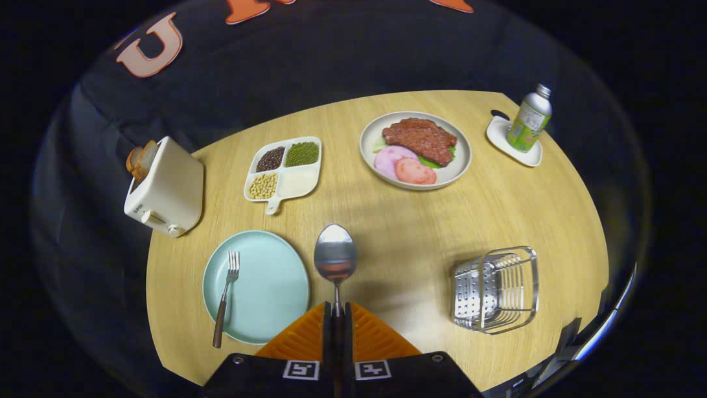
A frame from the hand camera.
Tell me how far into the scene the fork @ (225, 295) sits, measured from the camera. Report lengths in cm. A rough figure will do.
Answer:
Somewhere near 25 centimetres.
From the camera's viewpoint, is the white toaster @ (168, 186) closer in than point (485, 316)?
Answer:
no
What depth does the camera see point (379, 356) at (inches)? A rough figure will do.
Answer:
Somewhere near 3 inches.
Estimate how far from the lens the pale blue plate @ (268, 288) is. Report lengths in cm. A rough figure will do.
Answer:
The pale blue plate @ (268, 288) sits about 27 centimetres away.
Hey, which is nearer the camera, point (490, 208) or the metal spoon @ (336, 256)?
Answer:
Going with the metal spoon @ (336, 256).
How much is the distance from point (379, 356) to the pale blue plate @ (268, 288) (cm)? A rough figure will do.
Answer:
Estimated: 26 centimetres.
